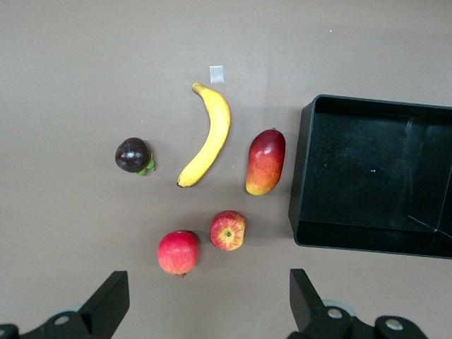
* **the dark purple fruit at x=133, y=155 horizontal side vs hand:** left
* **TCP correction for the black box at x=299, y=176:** right 12.9 cm, then up 2.9 cm
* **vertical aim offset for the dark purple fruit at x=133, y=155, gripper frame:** up 6.5 cm
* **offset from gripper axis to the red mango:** right 7.3 cm, then up 5.3 cm
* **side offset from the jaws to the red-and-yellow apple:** right 0.9 cm
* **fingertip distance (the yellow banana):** 33.9 cm
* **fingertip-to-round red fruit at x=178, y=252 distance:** 33.9 cm
